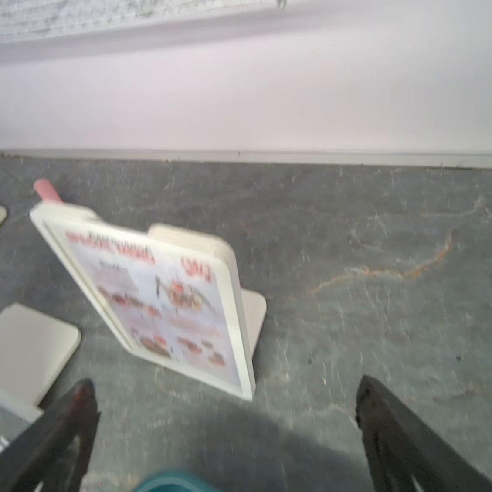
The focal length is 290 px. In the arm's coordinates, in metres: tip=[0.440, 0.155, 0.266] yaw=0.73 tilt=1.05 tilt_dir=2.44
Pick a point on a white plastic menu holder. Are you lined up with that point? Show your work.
White plastic menu holder: pixel (157, 280)
Going straight down, the gripper lands at: (283, 423)
Error right in the image ≈ -0.072 m
Error up in the image ≈ 0.081 m
Image right, in the arm's axes = (cos(yaw), sin(yaw)) = (cos(0.73), sin(0.73)) = (0.745, 0.667)
Image up, in the arm's axes = (-sin(yaw), cos(yaw)) = (-0.667, 0.745)
Move = error right * image right + error up * image up = -0.072 * (0.745, 0.667) + 0.081 * (-0.667, 0.745) = (-0.108, 0.012) m
Target = tip + move = (0.440, 0.155) + (-0.108, 0.012) = (0.332, 0.167) m
Distance to move = sqrt((-0.108)^2 + 0.012^2) = 0.109 m
Lined up (within 0.02 m)? 0.109 >= 0.02, so no
